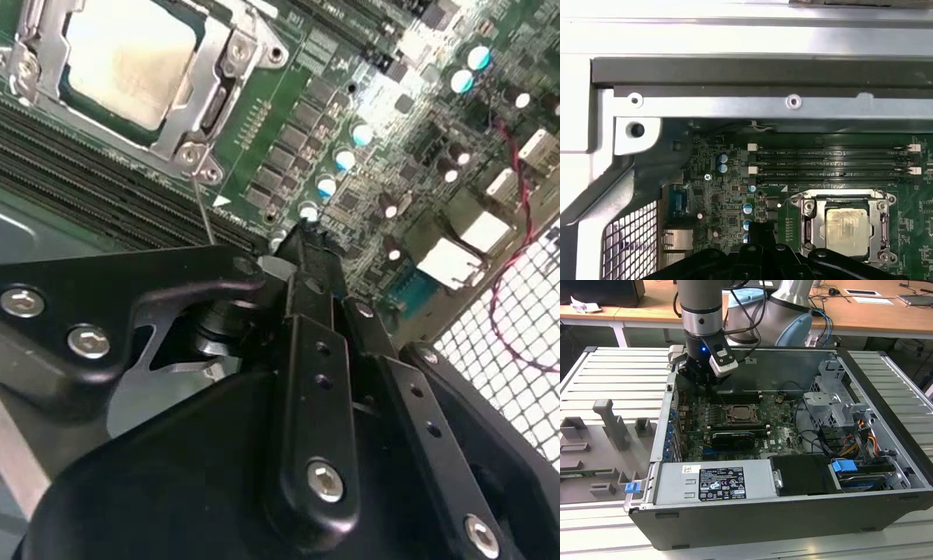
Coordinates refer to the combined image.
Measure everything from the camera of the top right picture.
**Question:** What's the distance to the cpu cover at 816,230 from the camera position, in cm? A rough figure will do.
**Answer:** Around 21 centimetres.

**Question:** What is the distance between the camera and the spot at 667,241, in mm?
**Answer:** The spot at 667,241 sits about 187 millimetres away.

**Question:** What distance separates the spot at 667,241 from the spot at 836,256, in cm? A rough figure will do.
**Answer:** 14 centimetres

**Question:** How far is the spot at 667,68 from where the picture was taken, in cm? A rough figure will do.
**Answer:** I'd say 7 centimetres.

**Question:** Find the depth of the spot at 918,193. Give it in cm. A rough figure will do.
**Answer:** Close to 22 centimetres.

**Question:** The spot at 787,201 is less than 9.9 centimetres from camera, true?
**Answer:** nope

